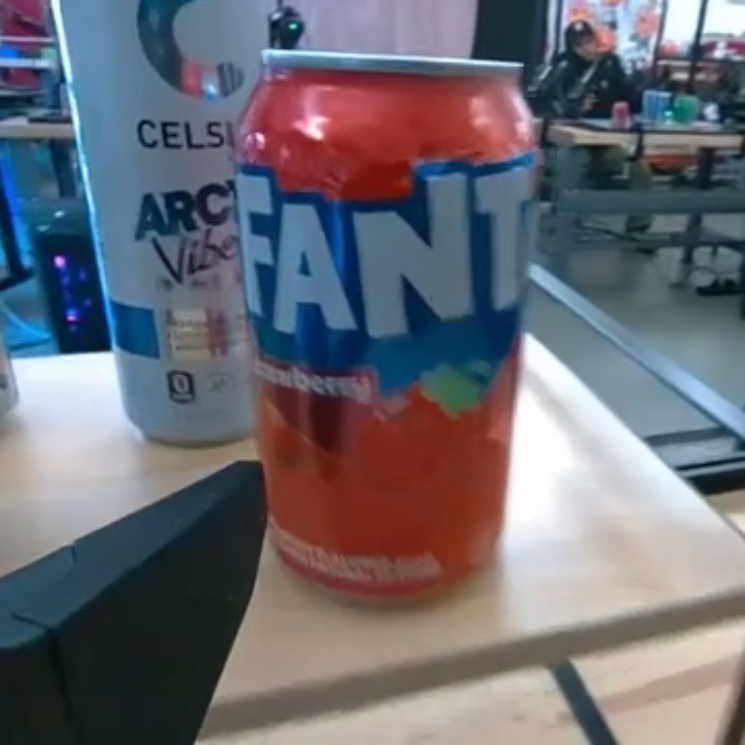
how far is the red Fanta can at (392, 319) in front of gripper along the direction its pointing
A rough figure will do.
Along the tool axis, the red Fanta can at (392, 319) sits beyond the tool tip by 3 cm.
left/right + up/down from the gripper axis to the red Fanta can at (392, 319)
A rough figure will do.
Aligning the claw with the red Fanta can at (392, 319) in the tool frame takes 2 cm to the left and 2 cm up.
